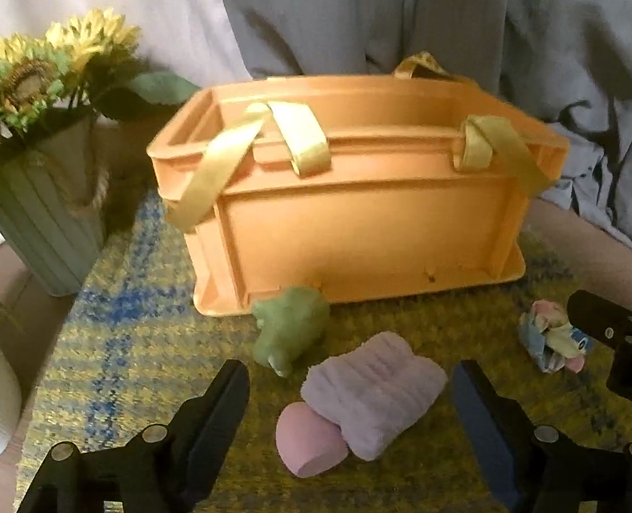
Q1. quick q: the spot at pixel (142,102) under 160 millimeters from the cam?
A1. no

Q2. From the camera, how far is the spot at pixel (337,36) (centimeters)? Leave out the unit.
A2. 32.4

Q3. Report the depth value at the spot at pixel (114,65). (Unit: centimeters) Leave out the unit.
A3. 27.6

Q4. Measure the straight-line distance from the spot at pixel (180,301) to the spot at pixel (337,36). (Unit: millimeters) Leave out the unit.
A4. 309

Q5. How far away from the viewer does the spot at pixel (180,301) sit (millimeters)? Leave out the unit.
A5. 284

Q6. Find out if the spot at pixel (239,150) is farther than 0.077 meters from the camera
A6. yes

